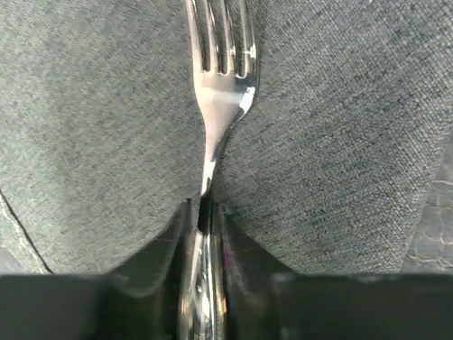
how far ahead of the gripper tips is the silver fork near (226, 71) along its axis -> 2.8 cm
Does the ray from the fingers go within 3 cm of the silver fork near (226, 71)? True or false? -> false
